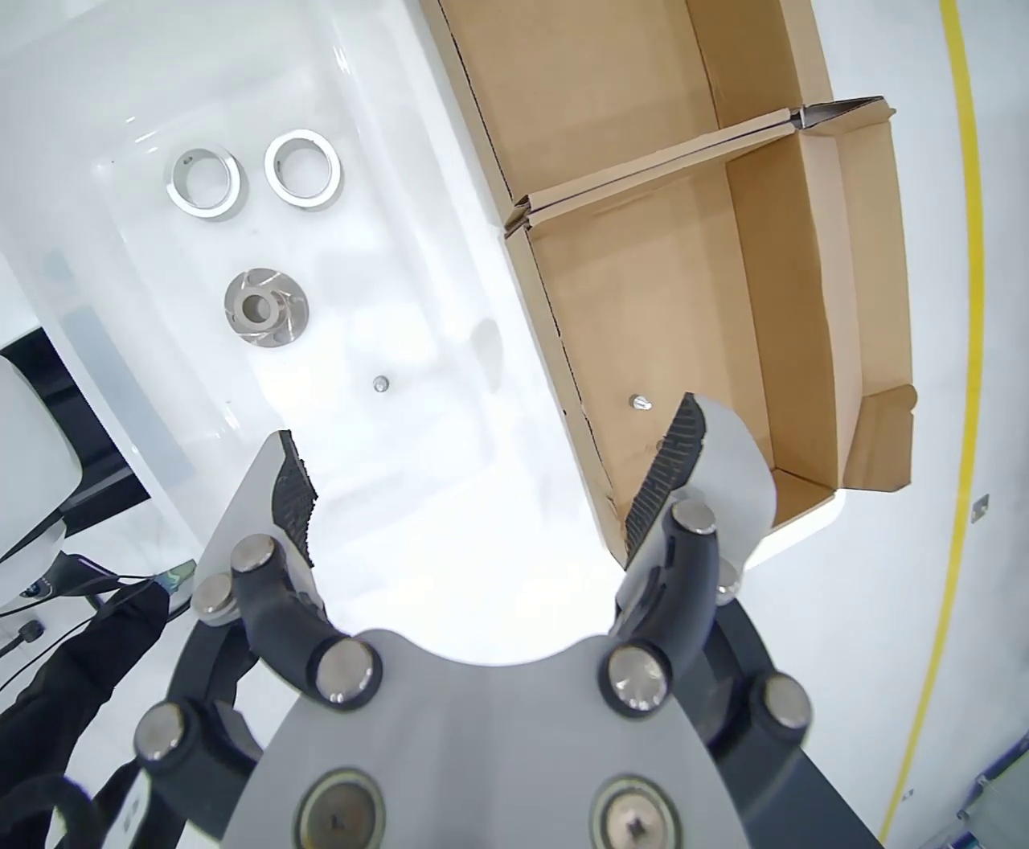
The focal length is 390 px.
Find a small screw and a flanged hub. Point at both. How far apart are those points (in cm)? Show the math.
Small screw: pixel (640, 400), depth ≈ 35.2 cm
Flanged hub: pixel (265, 307), depth ≈ 26.8 cm
Difference in the image plane ≈ 29.9 cm
Depth difference = 35.2 − 26.8 = 8.4 cm
Distance = √(difference in the image plane² + depth difference²) = √(29.9² + 8.4²) = 31.1 cm
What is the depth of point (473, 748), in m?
0.050
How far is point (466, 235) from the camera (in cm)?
29.5
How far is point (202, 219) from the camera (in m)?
0.264
